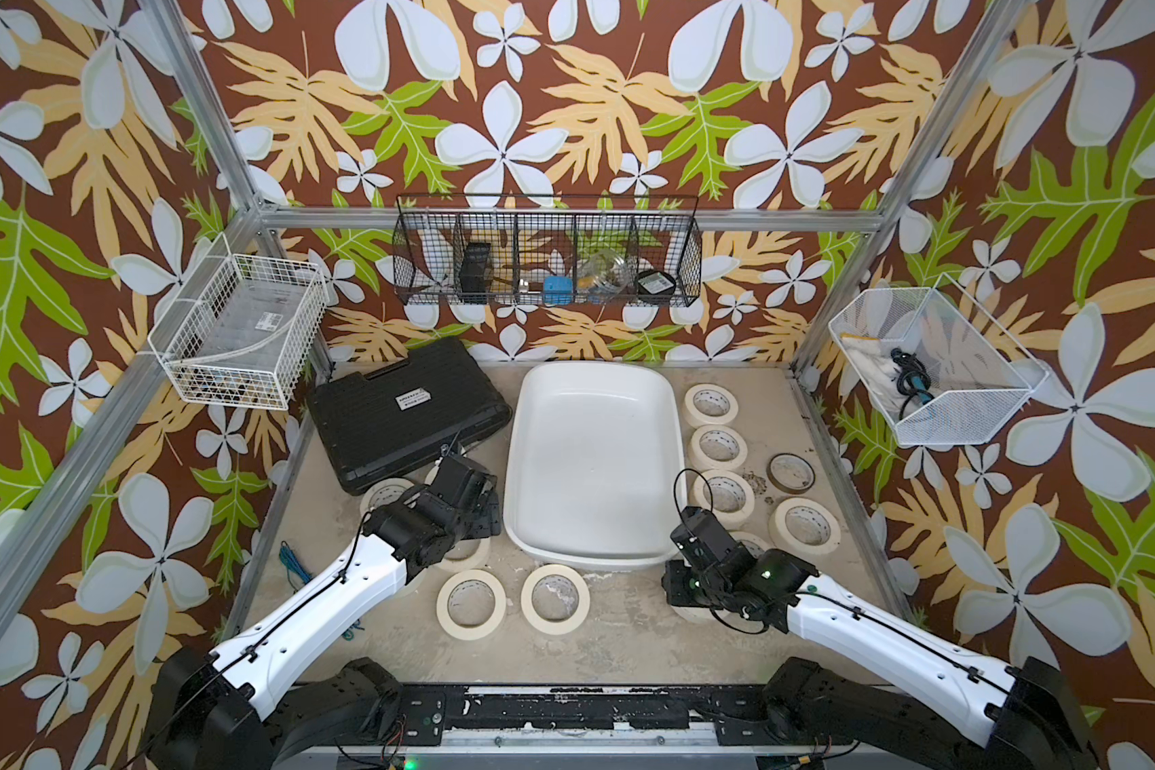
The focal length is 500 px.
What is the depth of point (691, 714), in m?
0.755
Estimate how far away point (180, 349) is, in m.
0.715
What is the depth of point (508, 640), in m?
0.829
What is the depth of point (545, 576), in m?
0.863
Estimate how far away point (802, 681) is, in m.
0.655
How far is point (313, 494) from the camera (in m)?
1.002
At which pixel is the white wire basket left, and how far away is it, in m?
(244, 331), 0.802 m
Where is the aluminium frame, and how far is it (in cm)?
(285, 419), 110.2 cm
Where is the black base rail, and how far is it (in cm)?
(437, 712), 75.5 cm
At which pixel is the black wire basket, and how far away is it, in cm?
(466, 250), 99.5 cm
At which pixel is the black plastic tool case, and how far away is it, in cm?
(437, 401), 106.8 cm
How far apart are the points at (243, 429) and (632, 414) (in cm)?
79.9
